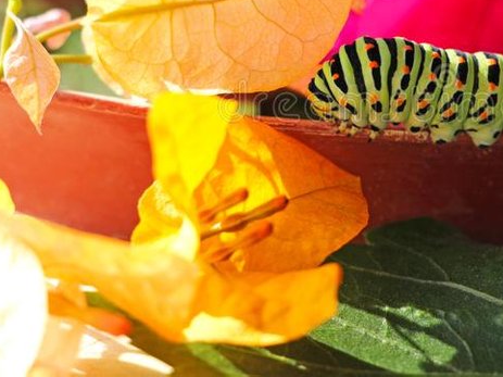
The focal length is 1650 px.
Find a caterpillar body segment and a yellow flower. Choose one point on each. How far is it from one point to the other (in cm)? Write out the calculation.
Caterpillar body segment: pixel (480, 92), depth ≈ 18.8 cm
Yellow flower: pixel (213, 231), depth ≈ 16.7 cm
Offset in the image plane ≈ 3.2 cm
Depth offset = 18.8 − 16.7 = 2.1 cm
Straight-line distance = √(offset in the image plane² + depth offset²) = √(3.2² + 2.1²) = 3.8 cm
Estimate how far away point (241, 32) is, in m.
0.176
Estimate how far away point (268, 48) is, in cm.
17.6
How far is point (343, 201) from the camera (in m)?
0.178
